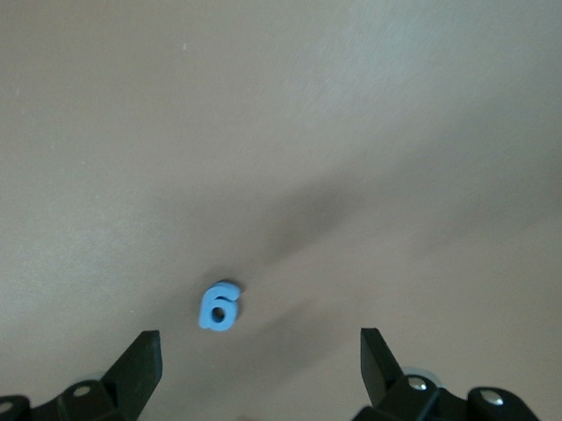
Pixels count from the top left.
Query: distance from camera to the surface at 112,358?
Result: 24.5 cm
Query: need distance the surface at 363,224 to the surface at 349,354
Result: 9.6 cm
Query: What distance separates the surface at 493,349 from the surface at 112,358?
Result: 27.4 cm
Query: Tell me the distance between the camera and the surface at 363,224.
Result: 22.5 cm
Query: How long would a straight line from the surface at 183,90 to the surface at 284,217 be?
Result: 10.3 cm
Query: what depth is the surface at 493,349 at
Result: 24.1 cm
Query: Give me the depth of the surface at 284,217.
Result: 22.5 cm
